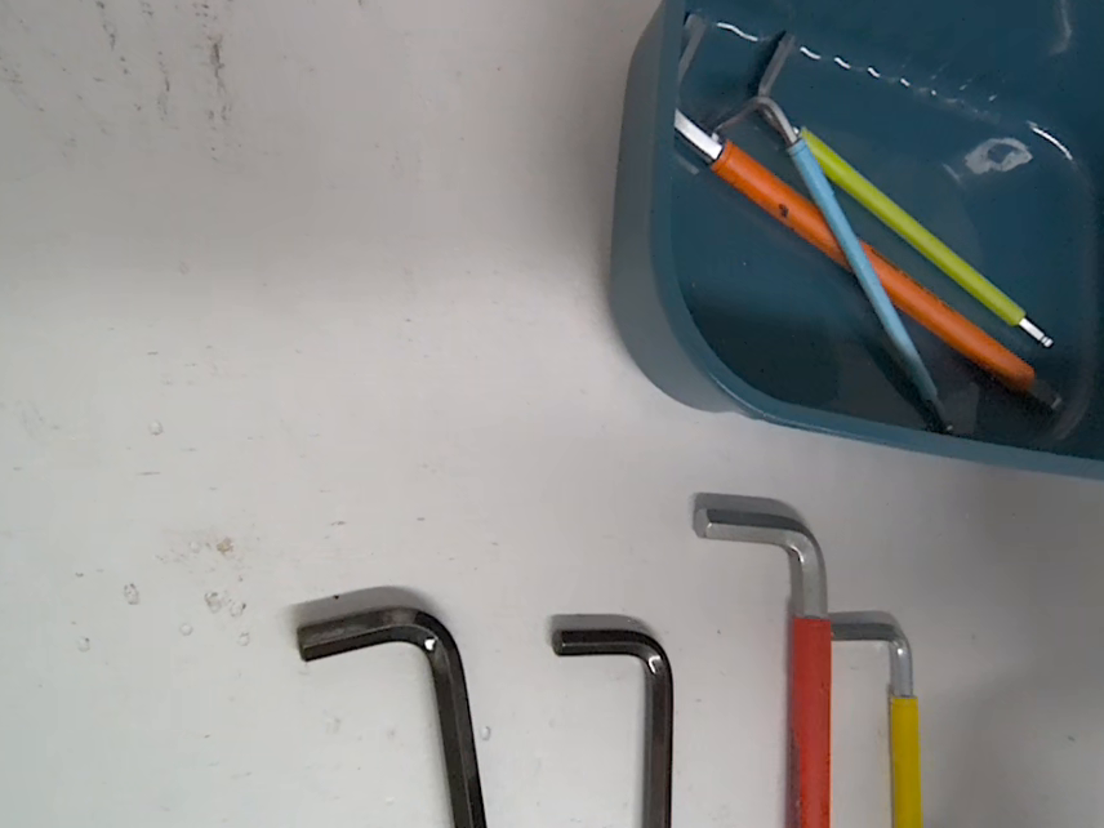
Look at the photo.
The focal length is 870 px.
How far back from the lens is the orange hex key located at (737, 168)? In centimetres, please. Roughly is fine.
Maybe 32 cm.
